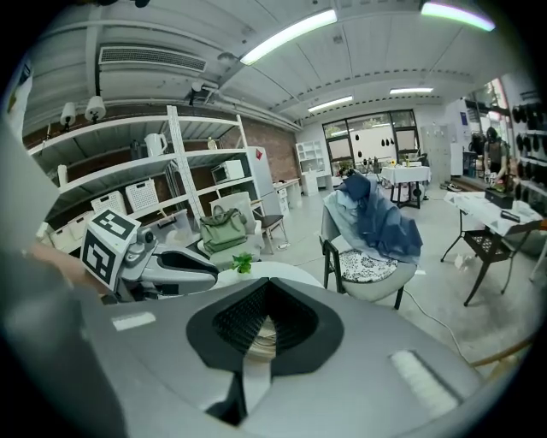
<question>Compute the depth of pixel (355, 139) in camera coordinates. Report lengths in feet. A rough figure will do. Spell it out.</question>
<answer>twelve feet</answer>
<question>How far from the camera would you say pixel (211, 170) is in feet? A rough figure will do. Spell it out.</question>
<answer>six feet</answer>
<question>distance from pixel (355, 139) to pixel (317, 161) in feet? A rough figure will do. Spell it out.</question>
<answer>five feet</answer>
